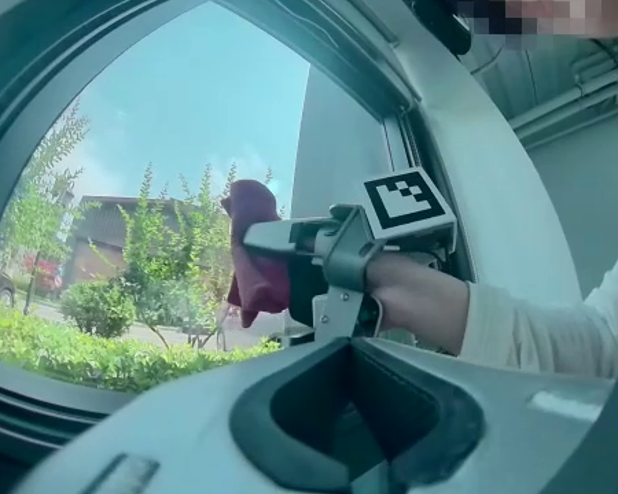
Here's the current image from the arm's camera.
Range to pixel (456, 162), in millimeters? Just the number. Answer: 466
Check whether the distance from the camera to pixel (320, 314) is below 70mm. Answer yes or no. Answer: No
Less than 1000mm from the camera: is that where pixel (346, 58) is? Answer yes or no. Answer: Yes
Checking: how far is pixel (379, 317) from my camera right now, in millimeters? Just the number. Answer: 153
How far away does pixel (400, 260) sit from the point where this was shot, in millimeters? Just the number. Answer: 153
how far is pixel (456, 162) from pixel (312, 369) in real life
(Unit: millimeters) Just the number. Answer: 635
